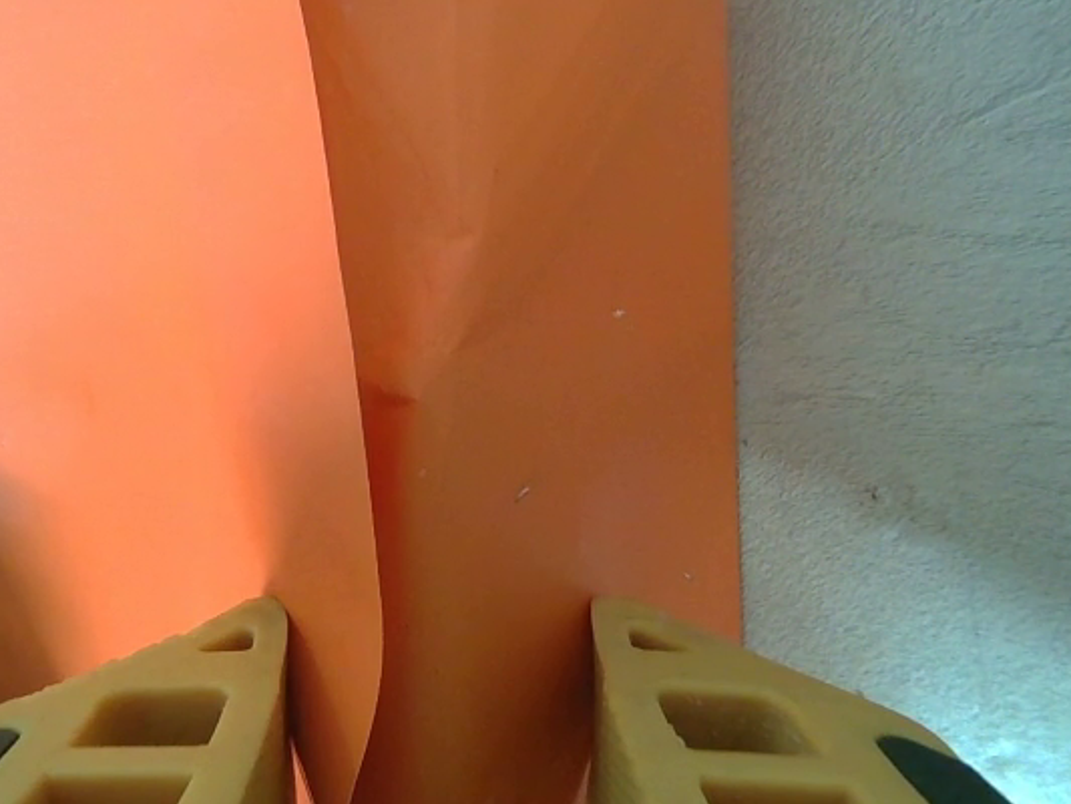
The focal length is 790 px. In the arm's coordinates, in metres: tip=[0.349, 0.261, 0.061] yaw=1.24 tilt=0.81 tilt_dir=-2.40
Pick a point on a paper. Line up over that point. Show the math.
Paper: at (511, 282)
Where the gripper would land: (451, 642)
Offset right in the image ≈ 0.013 m
Offset up in the image ≈ 0.042 m
Image right, in the arm's axes = (cos(yaw), sin(yaw)) = (cos(1.24), sin(1.24)) = (0.325, 0.946)
Image up, in the arm's axes = (-sin(yaw), cos(yaw)) = (-0.946, 0.325)
Move = offset right * image right + offset up * image up = 0.013 * (0.325, 0.946) + 0.042 * (-0.946, 0.325) = (-0.036, 0.026) m
New position = tip + move = (0.349, 0.261) + (-0.036, 0.026) = (0.313, 0.287) m
Length of the move = sqrt((-0.036)^2 + 0.026^2) = 0.044 m
Lined up before moving (within 0.02 m)? 0.044 >= 0.02, so no
